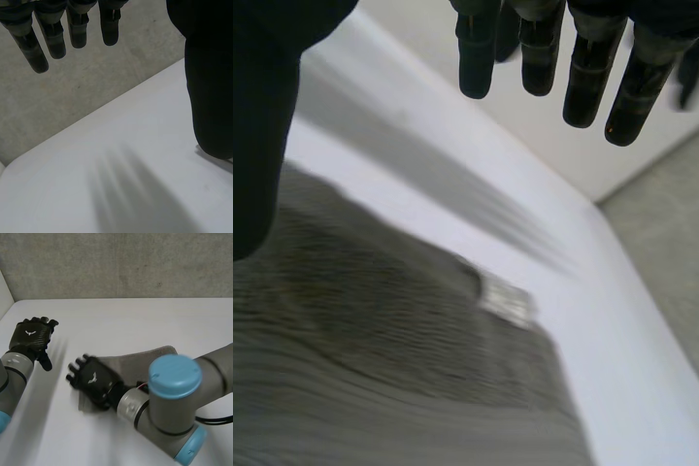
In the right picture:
Which of these two is further from the camera: the small pale label at (x=504, y=298), the spot at pixel (x=662, y=196)?

The spot at pixel (x=662, y=196)

What's the range from the camera to the spot at pixel (x=561, y=150)? (in centimeters)

75.7 cm

Is the spot at pixel (x=447, y=286) farther from the camera than the spot at pixel (x=698, y=131)? Reply YES or NO.

NO

how far away is the spot at pixel (x=680, y=133) from the camera in this shot
(in centimeters)

77.6 cm

What distance separates the spot at pixel (x=624, y=179) from the camera? (in centimeters)

84.2 cm

